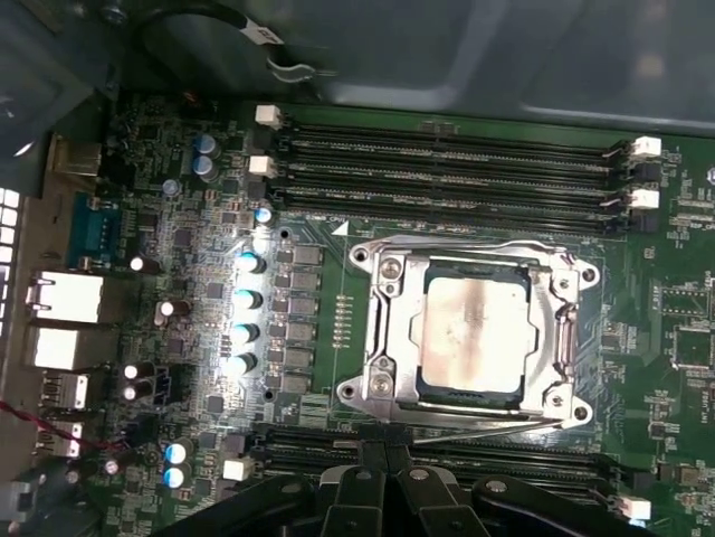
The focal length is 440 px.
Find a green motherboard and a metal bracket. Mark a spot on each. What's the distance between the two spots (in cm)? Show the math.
Green motherboard: at (682, 281), depth ≈ 18.3 cm
Metal bracket: at (385, 337), depth ≈ 17.8 cm
Difference across the image ≈ 12.7 cm
Depth difference = 18.3 - 17.8 = 0.5 cm
Total distance = sqrt(difference across the image^2 + depth difference^2) = sqrt(12.7^2 + 0.5^2) = 12.7 cm
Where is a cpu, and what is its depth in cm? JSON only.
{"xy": [475, 331], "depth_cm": 17.5}
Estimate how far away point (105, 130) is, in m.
0.187
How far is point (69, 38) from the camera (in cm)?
12.7
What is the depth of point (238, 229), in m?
0.187
